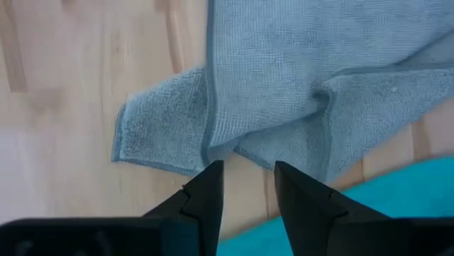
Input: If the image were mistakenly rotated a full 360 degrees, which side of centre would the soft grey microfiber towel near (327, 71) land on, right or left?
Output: right
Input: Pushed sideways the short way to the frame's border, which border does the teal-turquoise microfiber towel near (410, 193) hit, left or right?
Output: right
